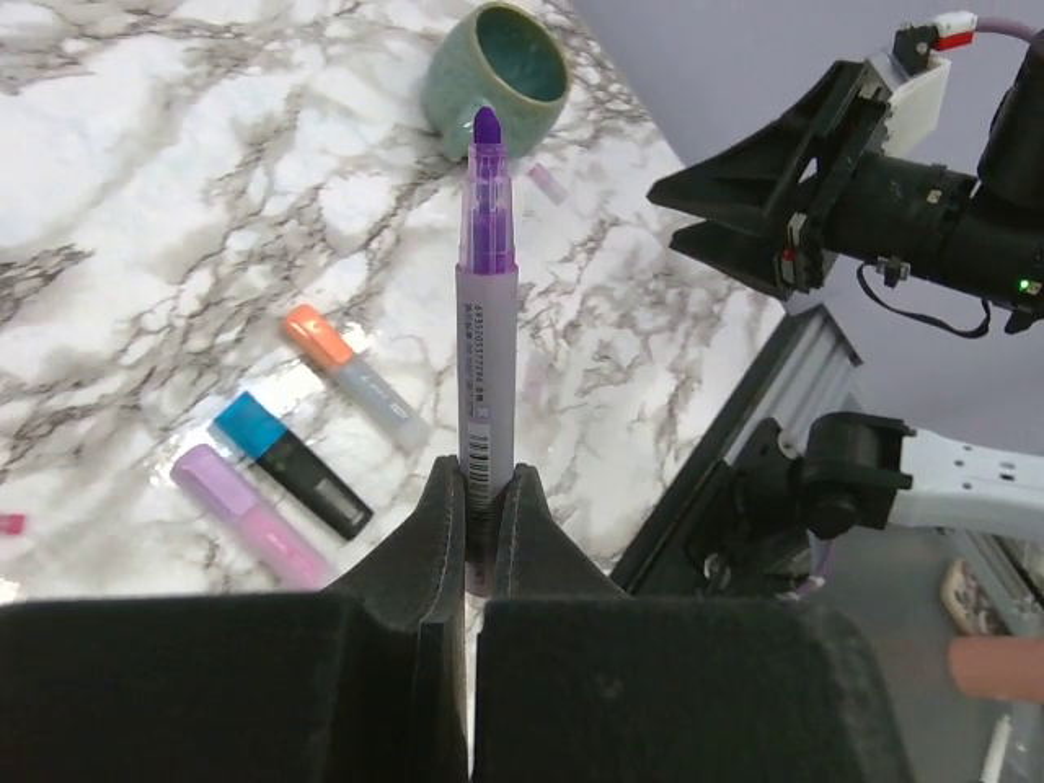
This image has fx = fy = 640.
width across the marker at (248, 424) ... 24 millimetres
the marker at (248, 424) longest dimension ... 103 millimetres
